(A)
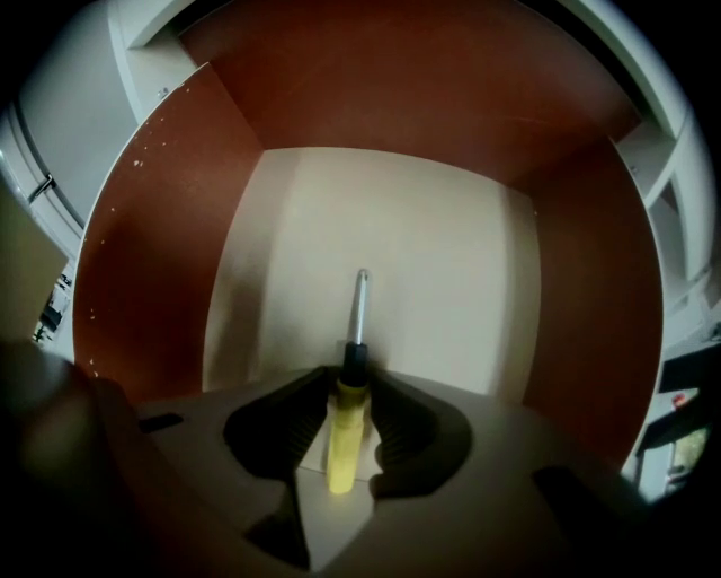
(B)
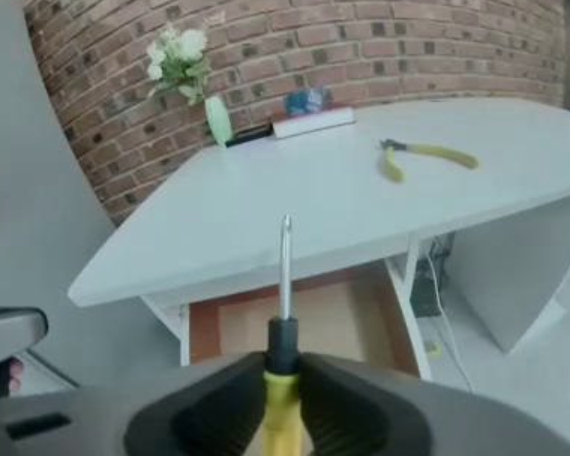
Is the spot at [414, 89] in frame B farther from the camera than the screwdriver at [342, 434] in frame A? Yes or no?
yes
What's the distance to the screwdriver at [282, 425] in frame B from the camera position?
9.2 centimeters
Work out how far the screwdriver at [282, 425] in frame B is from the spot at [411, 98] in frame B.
84.6 centimeters
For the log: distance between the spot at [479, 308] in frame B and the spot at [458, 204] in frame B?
85.6 centimeters
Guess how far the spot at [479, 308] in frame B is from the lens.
65.7 centimeters
